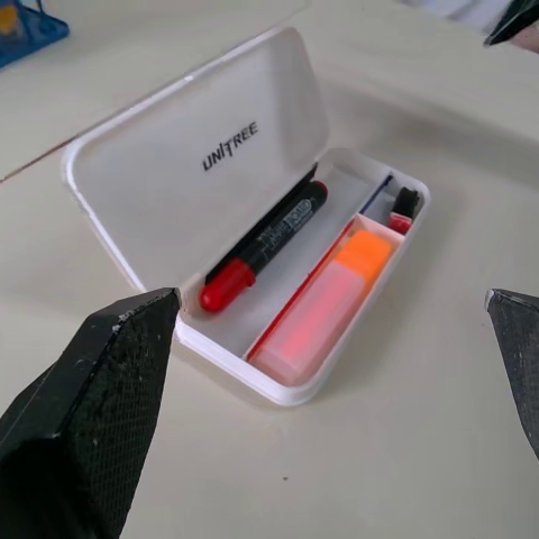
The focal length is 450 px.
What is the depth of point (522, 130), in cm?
43.2
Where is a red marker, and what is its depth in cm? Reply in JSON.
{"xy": [238, 275], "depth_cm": 24.9}
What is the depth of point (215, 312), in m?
0.244
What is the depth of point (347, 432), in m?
0.219
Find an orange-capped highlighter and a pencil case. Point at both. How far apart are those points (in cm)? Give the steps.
Orange-capped highlighter: at (290, 356), depth ≈ 22.9 cm
Pencil case: at (193, 190), depth ≈ 23.9 cm
Offset in the image plane ≈ 10.2 cm
Depth offset = 23.9 − 22.9 = 1.0 cm
Straight-line distance = √(offset in the image plane² + depth offset²) = √(10.2² + 1.0²) = 10.2 cm
